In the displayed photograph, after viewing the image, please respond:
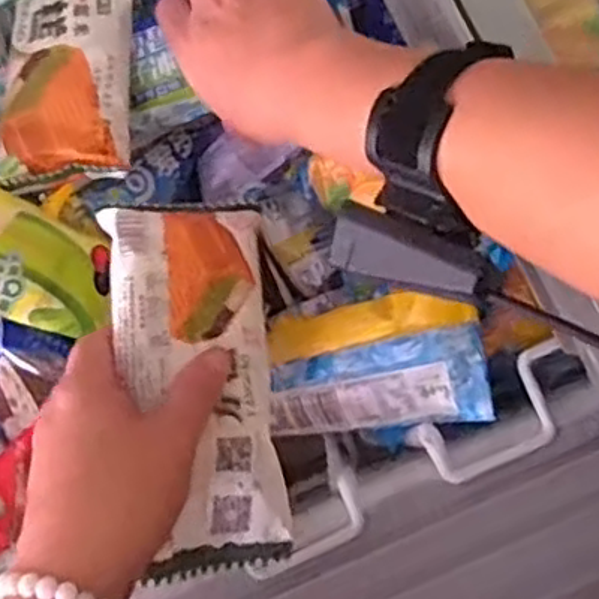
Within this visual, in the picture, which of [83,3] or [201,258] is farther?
[83,3]

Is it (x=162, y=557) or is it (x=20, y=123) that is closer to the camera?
(x=162, y=557)

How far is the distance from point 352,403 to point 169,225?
0.149m

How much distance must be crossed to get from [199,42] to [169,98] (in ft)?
0.278

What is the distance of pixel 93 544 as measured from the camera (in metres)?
0.328

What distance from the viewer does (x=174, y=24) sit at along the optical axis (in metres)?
0.451

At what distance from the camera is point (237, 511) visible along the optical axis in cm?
41.4

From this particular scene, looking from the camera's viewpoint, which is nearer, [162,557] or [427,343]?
[162,557]

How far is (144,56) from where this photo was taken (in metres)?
0.501

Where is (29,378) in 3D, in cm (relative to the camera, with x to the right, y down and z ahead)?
(-15.1, 4.3, 48.1)

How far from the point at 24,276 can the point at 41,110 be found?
0.307 feet

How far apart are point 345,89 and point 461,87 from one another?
55 millimetres

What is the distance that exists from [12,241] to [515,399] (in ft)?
0.933

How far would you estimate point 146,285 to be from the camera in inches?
16.21

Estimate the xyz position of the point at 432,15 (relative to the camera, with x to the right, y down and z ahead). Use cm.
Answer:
(7.0, -14.9, 43.7)

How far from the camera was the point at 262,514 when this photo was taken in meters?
0.418

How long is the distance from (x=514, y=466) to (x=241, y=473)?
14.6cm

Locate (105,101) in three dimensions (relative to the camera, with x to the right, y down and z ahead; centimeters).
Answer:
(-11.2, -11.4, 47.5)

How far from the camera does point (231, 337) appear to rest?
419 millimetres

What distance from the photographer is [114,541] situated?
333 mm

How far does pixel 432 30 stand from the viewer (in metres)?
0.442
